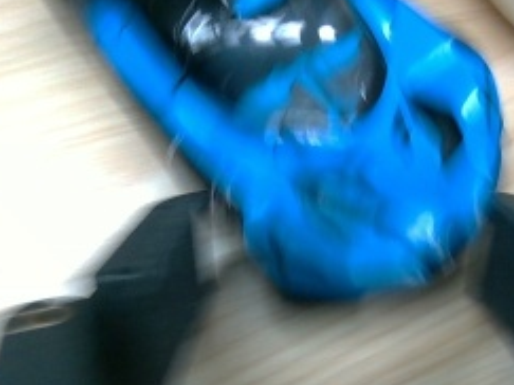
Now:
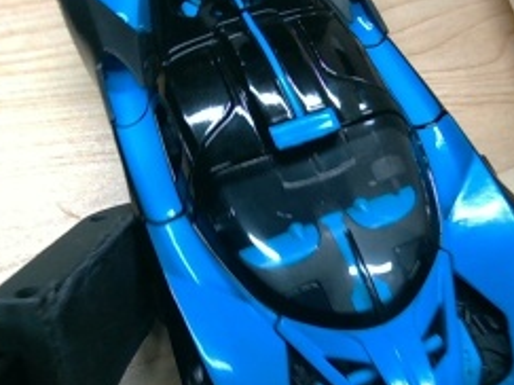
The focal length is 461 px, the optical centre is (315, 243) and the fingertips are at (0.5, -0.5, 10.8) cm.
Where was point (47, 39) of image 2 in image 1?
[18, 20]
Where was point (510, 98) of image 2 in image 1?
[463, 17]
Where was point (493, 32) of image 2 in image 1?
out of view
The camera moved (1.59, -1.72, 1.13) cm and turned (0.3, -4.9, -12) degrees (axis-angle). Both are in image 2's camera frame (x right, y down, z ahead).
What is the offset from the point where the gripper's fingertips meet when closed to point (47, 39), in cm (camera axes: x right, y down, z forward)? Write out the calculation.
Match in image 1: (18, 20)
Lens distortion: small
Corrected for the turn = (18, 20) rotated by (-0.3, 4.9, 12) degrees = (120, -17)
Disparity in x = 120 - 47 = 73 px
Pixels from centre = 120 - 315 = -195 px
Depth = (focal length * move right - pixels from centre * move ahead) / disparity = (461 * 1.59 - (-195) * 1.13) / 73 = (732.99 - (-220.35)) / 73 = 953.34 / 73 = 13.1 cm
Right of the camera = (x - centre x) * depth / focal length = (47 - 315) * 13.1 / 461 = -7.6 cm
Down from the camera = (y - centre y) * depth / focal length = (39 - 243) * 13.1 / 461 = -5.8 cm
Offset = (right, down, depth) - fingertips = (-7.6, -5.8, 13.1) - (0.5, -0.5, 10.8) = (-8.1, -5.3, 2.3) cm
Would closing now pinch that exact spot? no
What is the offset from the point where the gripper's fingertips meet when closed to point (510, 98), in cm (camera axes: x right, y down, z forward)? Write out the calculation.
Match in image 1: (463, 17)
Lens distortion: small
Corrected for the turn = (463, 17) rotated by (-0.3, 4.9, 12) degrees = (553, 53)
Disparity in y = 53 - 98 = -45 px
Pixels from centre = 53 - 243 = -190 px
Depth = (focal length * move down - pixels from centre * move ahead) / disparity = (461 * (-1.72) - (-190) * 1.13) / (-45) = (-792.92 - (-214.7)) / (-45) = -578.22 / (-45) = 12.8 cm
Right of the camera = (x - centre x) * depth / focal length = (510 - 315) * 12.8 / 461 = 5.4 cm
Down from the camera = (y - centre y) * depth / focal length = (98 - 243) * 12.8 / 461 = -4.0 cm
Offset = (right, down, depth) - fingertips = (5.4, -4.0, 12.8) - (0.5, -0.5, 10.8) = (4.9, -3.5, 2.0) cm
Would closing now pinch that exact spot? no
